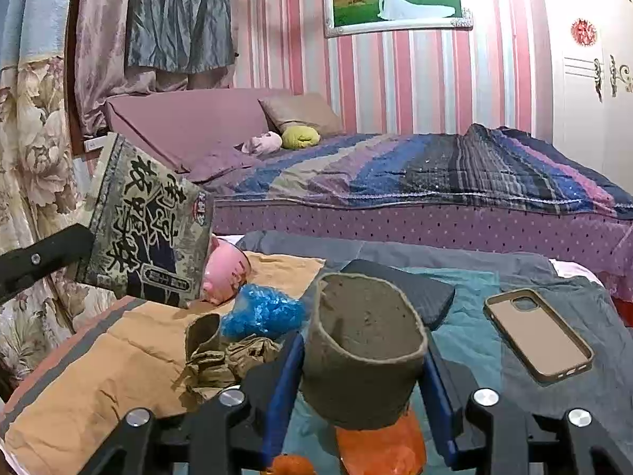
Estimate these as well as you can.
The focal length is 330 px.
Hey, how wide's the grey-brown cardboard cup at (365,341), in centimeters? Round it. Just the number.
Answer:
4
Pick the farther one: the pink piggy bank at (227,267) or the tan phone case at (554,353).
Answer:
pink piggy bank
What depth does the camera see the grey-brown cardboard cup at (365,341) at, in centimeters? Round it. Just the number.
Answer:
11
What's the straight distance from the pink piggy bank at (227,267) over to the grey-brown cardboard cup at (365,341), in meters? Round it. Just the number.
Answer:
0.35
